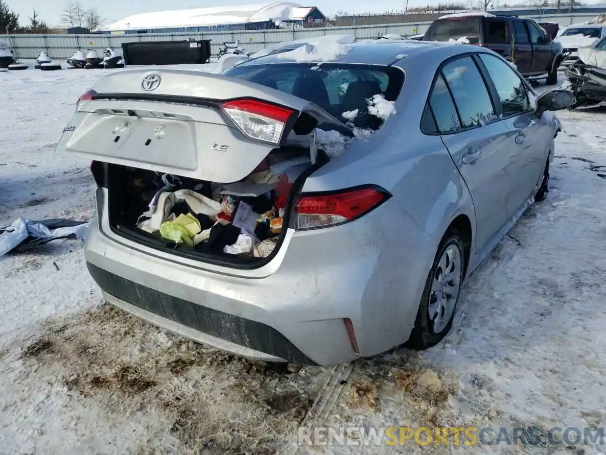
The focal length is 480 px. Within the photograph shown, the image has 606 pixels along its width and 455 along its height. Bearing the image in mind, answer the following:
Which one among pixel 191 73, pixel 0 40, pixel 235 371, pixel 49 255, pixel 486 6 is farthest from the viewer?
pixel 486 6

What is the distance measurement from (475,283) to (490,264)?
362 mm

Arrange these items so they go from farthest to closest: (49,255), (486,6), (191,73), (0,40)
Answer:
(486,6), (0,40), (49,255), (191,73)

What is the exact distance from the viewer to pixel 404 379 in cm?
247

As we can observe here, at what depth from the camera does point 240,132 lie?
1969 mm

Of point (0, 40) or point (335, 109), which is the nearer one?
point (335, 109)

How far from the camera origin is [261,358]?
7.36ft

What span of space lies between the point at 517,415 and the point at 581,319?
1.07 metres

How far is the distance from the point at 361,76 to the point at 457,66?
0.79 metres

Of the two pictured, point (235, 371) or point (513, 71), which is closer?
point (235, 371)

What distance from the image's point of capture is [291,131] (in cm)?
216

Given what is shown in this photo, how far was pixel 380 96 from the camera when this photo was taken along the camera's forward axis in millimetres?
2568

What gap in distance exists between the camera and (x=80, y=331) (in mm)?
2975

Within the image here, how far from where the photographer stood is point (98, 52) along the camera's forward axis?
1235 inches

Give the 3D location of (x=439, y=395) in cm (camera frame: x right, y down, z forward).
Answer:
(67, 82, 235)

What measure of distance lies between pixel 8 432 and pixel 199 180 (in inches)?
63.7

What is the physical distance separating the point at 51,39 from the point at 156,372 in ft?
120

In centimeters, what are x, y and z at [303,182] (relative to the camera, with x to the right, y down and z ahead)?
(0, -19, 202)

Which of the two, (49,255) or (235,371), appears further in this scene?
(49,255)

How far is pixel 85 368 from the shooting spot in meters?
2.64

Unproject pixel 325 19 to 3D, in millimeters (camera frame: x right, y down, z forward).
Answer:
(3083, -28134, 65582)

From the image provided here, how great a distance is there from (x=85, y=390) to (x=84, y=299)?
1003 mm

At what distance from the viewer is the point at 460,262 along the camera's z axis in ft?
9.41
